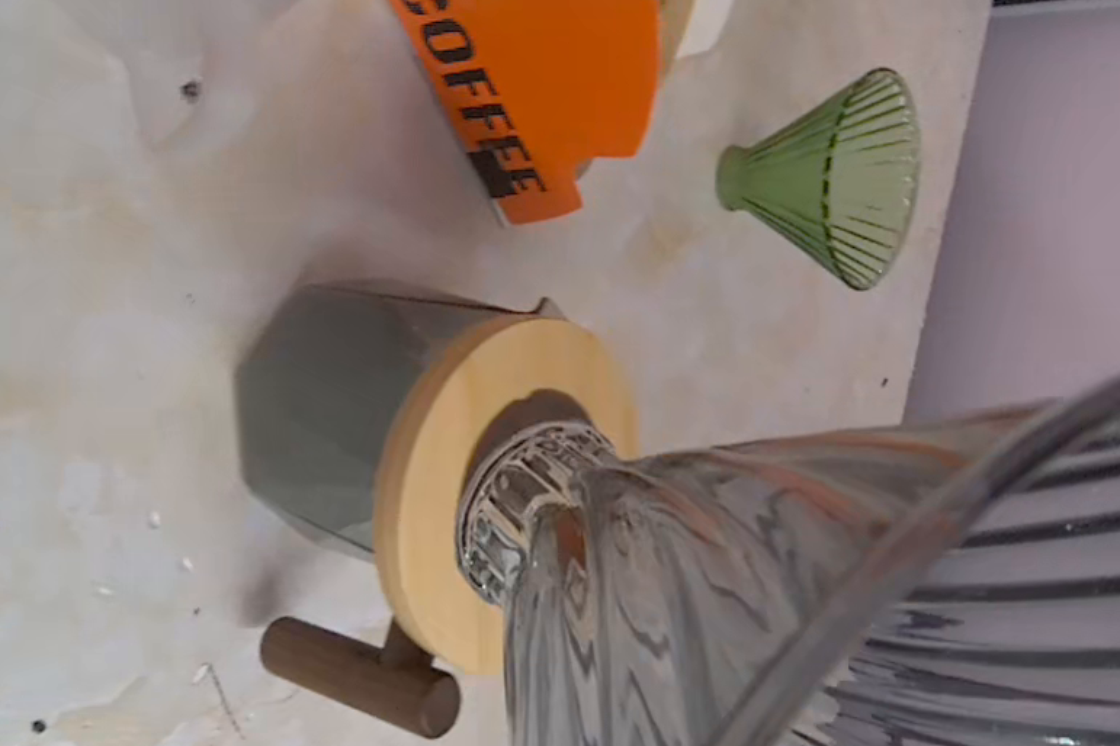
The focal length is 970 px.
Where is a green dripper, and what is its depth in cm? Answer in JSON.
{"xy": [828, 183], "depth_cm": 43.7}
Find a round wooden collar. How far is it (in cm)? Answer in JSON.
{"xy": [517, 359], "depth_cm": 27.1}
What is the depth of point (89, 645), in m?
0.31
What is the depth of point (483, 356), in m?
0.26
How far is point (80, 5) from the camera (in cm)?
25.7
